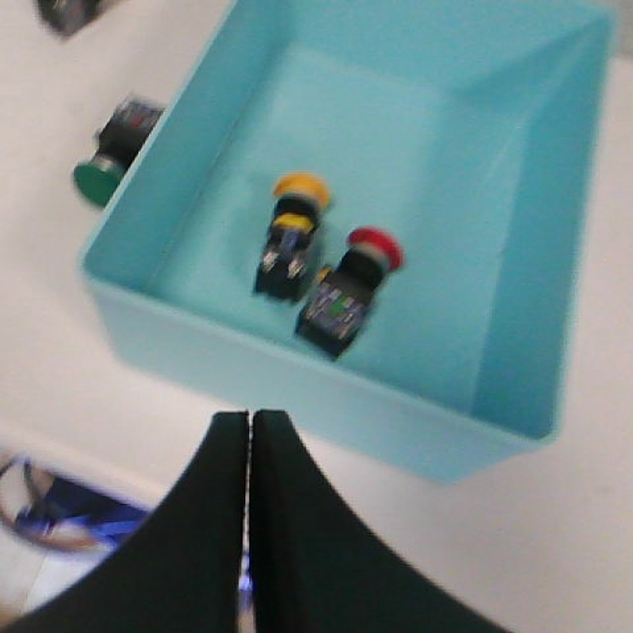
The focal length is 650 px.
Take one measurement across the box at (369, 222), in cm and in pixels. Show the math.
Real span ≈ 24.3 cm
Edge pixels: (119, 189), (578, 250)
Span in the image = √((578 − 119)² + (250 − 189)²) = 463 px
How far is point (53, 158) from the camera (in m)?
0.468
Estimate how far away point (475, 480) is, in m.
0.386
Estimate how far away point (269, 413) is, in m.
0.113
